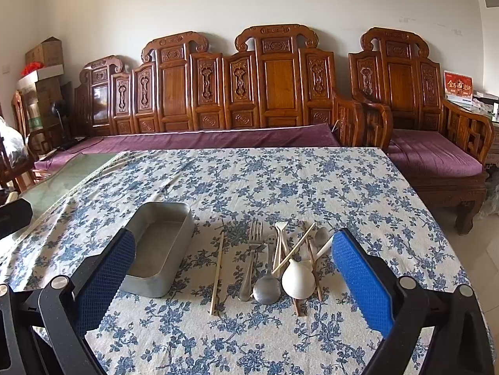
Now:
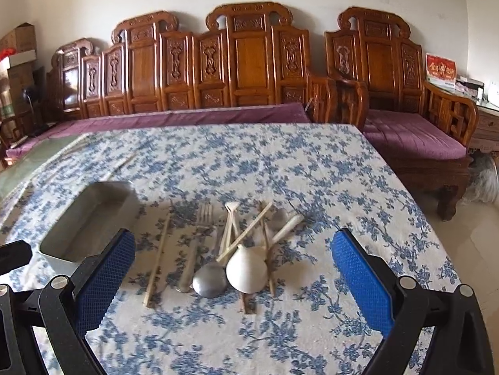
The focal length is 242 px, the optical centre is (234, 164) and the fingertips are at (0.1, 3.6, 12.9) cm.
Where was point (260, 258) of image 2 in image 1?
[308, 270]
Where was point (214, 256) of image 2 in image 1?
[269, 270]
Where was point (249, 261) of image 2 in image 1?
[300, 272]
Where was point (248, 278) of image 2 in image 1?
[300, 287]
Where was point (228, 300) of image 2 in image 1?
[283, 306]
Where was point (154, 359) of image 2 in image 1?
[222, 358]
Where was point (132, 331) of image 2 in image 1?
[200, 336]
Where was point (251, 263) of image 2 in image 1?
[302, 274]
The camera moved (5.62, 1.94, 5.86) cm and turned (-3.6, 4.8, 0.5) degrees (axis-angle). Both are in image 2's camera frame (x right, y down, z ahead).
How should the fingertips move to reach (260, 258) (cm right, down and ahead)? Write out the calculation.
Match in image 1: (308, 270)
Lens distortion: too large to triangulate
Estimated depth: about 30.9 cm
Right of the camera: about 3.6 cm
Down from the camera: about 12.7 cm
From the fingertips = (right, down, depth) - fingertips = (3.6, 12.7, 30.9) - (0.1, 3.6, 12.9) = (3.5, 9.1, 18.0) cm
Between the fingers? no
